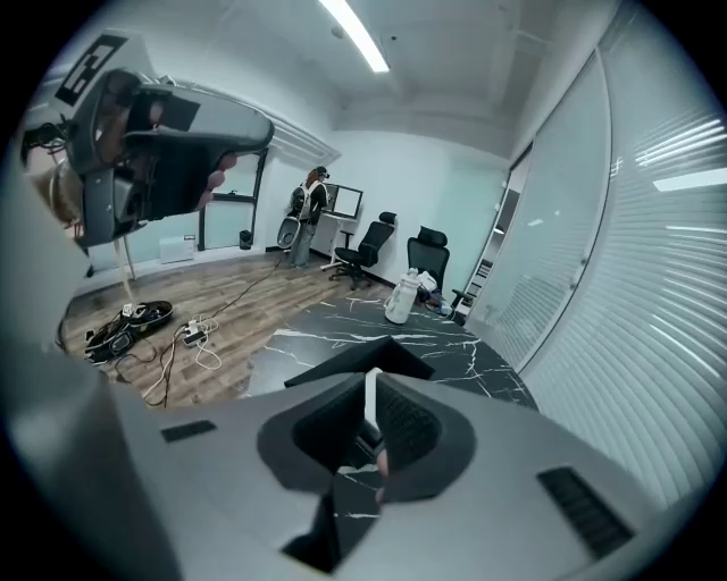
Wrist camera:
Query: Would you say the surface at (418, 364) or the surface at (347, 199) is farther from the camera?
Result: the surface at (347, 199)
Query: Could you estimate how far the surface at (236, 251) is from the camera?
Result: 2.4m
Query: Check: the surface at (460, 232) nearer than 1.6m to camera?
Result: nope
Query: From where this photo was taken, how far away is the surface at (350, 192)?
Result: 2.5m
